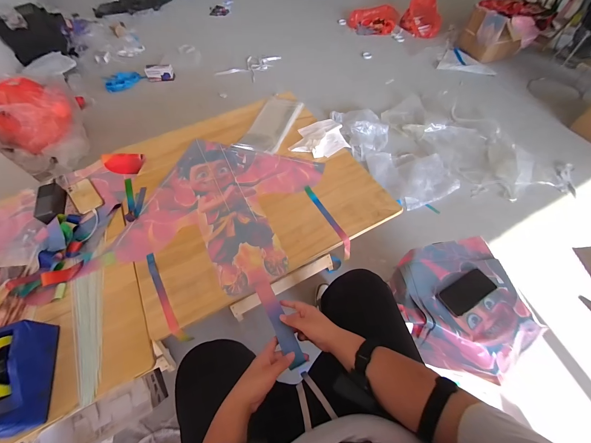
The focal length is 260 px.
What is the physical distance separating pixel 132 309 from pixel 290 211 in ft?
1.62

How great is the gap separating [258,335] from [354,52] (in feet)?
7.16

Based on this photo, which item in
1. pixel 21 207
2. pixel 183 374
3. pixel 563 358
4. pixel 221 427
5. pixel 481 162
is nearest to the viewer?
pixel 221 427

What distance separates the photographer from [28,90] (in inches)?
58.52

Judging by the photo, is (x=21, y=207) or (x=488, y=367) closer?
(x=488, y=367)

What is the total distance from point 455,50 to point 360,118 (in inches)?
38.67

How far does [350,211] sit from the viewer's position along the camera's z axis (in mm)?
799

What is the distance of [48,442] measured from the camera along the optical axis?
525 mm

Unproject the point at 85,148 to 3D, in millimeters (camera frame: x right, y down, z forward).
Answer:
(-1379, -477, 1675)

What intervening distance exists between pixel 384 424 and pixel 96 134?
218.0 centimetres

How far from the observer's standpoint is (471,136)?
4.748 feet

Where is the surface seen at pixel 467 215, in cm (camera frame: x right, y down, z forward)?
(93.3, -3.4, 138.4)

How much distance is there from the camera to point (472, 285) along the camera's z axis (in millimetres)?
726

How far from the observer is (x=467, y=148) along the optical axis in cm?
145.2

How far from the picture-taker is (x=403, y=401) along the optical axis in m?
0.41

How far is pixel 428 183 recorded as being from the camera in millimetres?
1432

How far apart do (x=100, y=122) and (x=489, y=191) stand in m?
2.49

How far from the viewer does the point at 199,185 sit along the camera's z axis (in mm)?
860

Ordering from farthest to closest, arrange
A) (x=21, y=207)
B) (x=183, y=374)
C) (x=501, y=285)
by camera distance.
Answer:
(x=21, y=207) → (x=501, y=285) → (x=183, y=374)

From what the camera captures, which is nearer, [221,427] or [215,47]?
[221,427]

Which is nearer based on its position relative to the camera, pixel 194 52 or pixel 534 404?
pixel 534 404

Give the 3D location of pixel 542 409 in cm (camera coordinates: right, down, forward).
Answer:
(97.9, 74.4, 101.1)

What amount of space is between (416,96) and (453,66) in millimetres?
525
